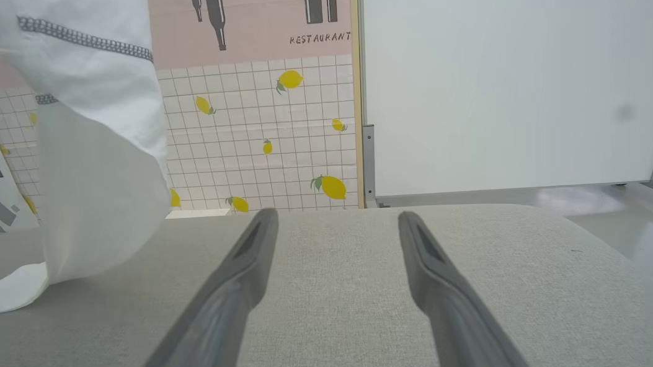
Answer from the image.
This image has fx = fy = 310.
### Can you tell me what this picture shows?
Two dark gripper fingers reach over a plain greyish surface, with a white fabric-like item with grey stitching on the left and a lemon-patterned backdrop and a plain white panel behind.

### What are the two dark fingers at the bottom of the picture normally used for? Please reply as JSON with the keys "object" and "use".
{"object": "gripper fingers", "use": "grasping and holding objects"}

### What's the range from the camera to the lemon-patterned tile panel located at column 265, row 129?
96.8 cm

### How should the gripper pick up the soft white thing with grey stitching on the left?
Pinch a loose fold of it gently between the fingers and lift slowly, since it looks soft and flexible.

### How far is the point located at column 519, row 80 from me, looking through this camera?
103.2 cm

